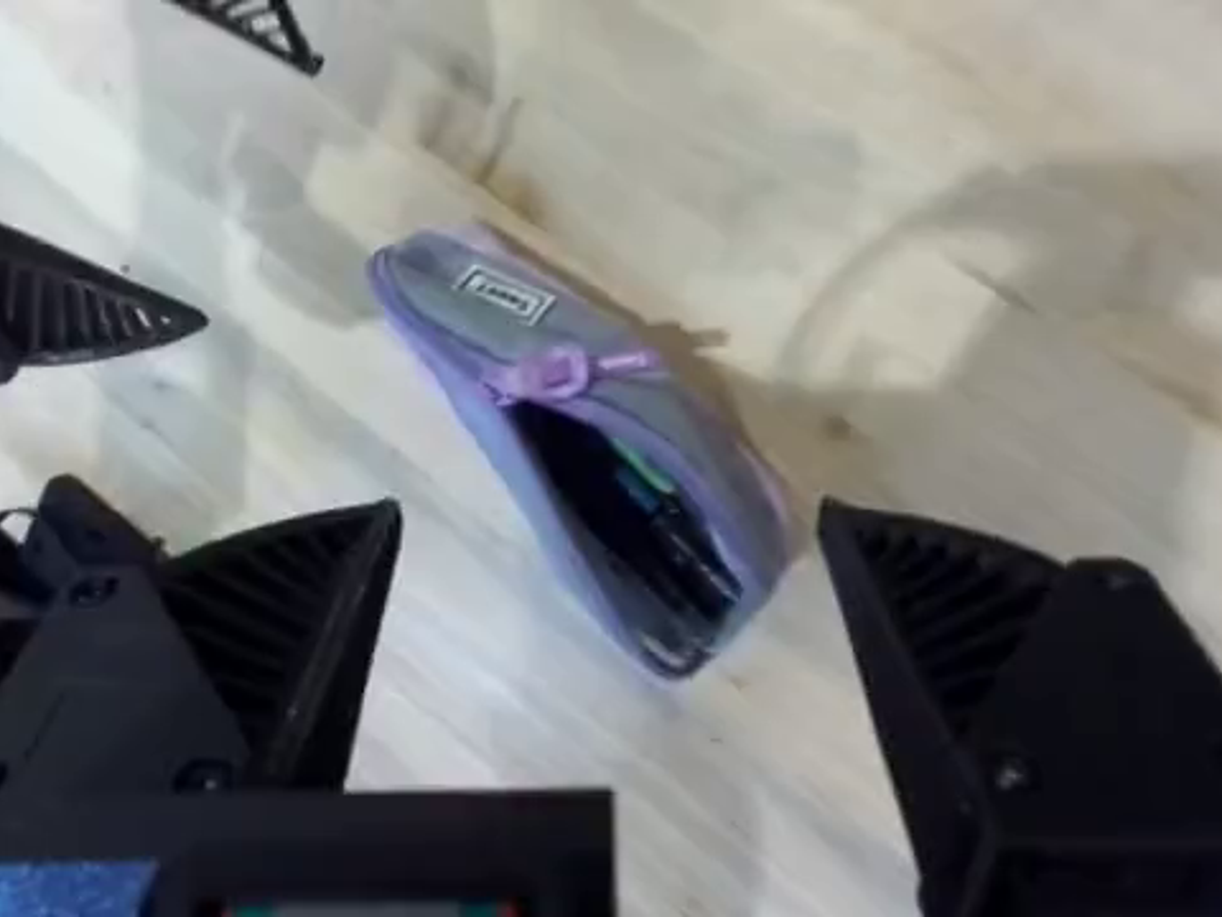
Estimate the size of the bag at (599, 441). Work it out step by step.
Real span ≈ 21.3 cm
Opposite edges: (431, 233), (745, 621)
Apparent span = sqrt((745 - 431)^2 + (621 - 233)^2) = 499 px
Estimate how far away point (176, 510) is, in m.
0.54
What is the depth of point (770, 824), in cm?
44.9
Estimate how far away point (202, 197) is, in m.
0.49
